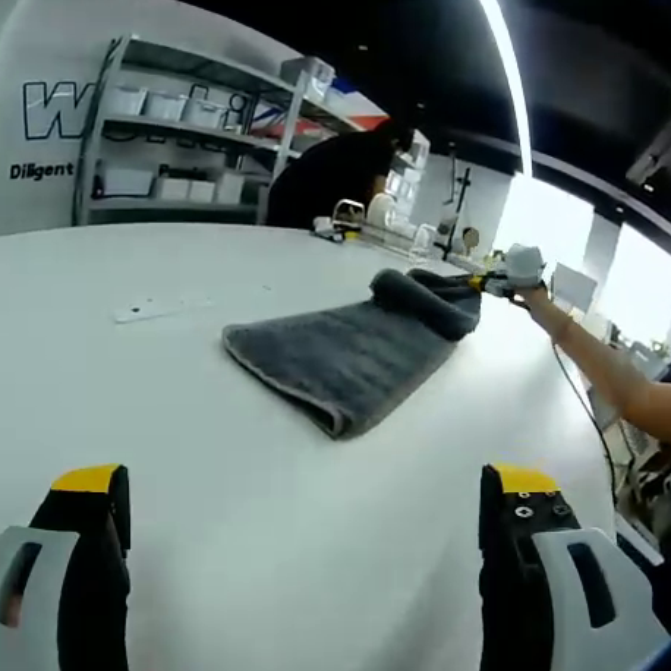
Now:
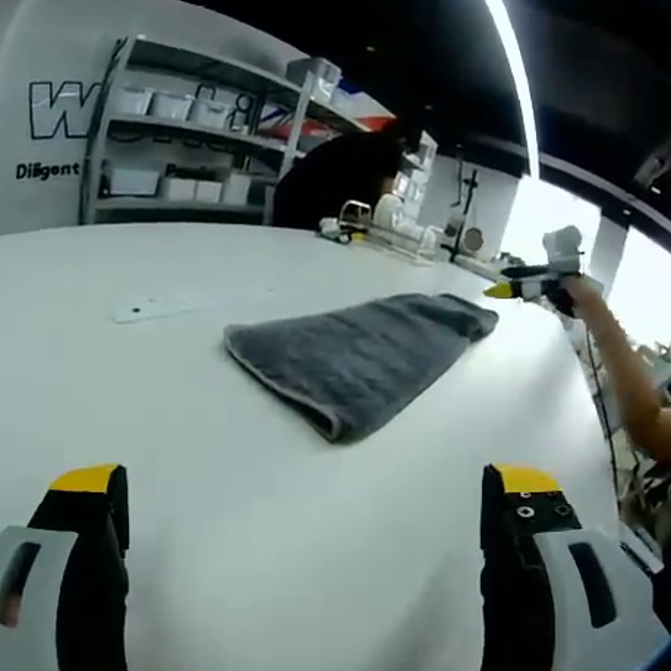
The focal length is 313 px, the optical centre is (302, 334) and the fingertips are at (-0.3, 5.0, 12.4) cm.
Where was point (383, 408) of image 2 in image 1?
[382, 402]
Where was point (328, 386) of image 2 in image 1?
[329, 383]
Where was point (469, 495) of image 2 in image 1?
[467, 493]
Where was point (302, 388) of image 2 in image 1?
[303, 386]
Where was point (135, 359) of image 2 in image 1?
[138, 359]
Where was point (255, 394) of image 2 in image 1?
[255, 393]
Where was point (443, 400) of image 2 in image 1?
[440, 395]
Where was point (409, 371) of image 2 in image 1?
[406, 366]
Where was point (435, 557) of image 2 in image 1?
[433, 554]
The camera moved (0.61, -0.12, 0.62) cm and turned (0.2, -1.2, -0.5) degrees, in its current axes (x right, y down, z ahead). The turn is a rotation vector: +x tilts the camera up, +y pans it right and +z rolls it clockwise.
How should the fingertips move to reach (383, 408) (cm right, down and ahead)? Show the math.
Same point in image 1: (382, 402)
Lens distortion: small
Without the rotation = (382, 402) rotated by (-0.2, 1.2, 0.5) degrees = (388, 404)
Disparity in x = 388 - 383 = 5 px, too small to triangulate
Estimated depth ≈ 27.2 cm
Right of the camera ≈ 7.3 cm
Down from the camera ≈ 6.7 cm
From the fingertips = (right, down, depth) - fingertips = (7.3, 6.7, 27.2) - (-0.3, 5.0, 12.4) = (7.6, 1.7, 14.8) cm
Would closing now pinch that exact spot? no
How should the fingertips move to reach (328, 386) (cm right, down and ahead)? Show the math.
Same point in image 1: (329, 383)
Lens distortion: small
Without the rotation = (329, 383) rotated by (-0.2, 1.2, 0.5) degrees = (335, 384)
Disparity in x = 335 - 328 = 7 px, too small to triangulate
Estimated depth ≈ 28.2 cm
Right of the camera = (x - centre x) * depth / focal length = (328 - 302) * 28.2 / 313 = 2.3 cm
Down from the camera = (y - centre y) * depth / focal length = (386 - 334) * 28.2 / 313 = 4.7 cm
From the fingertips = (right, down, depth) - fingertips = (2.3, 4.7, 28.2) - (-0.3, 5.0, 12.4) = (2.6, -0.3, 15.8) cm
Would closing now pinch that exact spot? no
